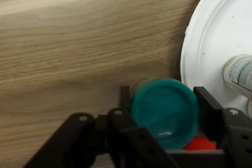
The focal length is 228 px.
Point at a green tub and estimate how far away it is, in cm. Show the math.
Pixel: (165, 116)
Edges: (141, 85), (194, 136)
Span in the image = sqrt((194 - 141)**2 + (136 - 85)**2) = 74 px
Actual span ~ 5.1 cm
Distance = focal length * actual span / span in the image = 228 * 5.1 / 74 = 15.7 cm
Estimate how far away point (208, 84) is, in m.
0.250
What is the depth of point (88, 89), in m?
0.247
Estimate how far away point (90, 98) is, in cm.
24.9
